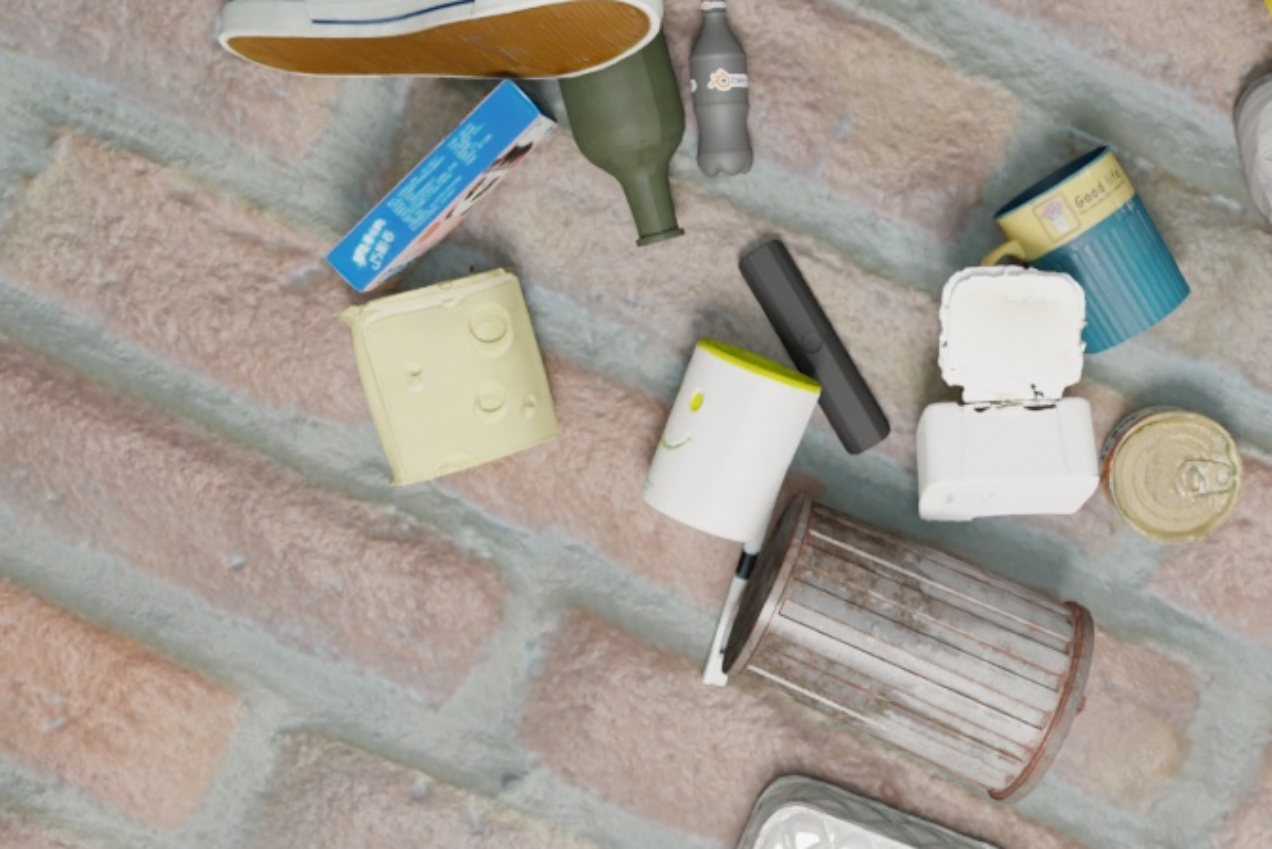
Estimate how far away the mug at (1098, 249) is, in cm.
108.0
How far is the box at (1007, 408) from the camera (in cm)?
105.1
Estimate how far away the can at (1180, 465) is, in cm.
111.2
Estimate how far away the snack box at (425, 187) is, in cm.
106.1
